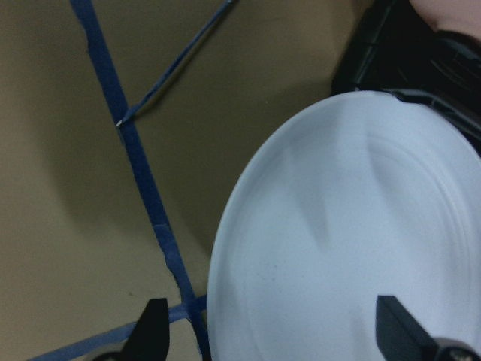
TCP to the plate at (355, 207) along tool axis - 5.5 centimeters
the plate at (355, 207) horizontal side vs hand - right
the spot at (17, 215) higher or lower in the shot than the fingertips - higher
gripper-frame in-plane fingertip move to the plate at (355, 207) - 5.5 centimeters right, 3.6 centimeters up
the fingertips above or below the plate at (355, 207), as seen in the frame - below
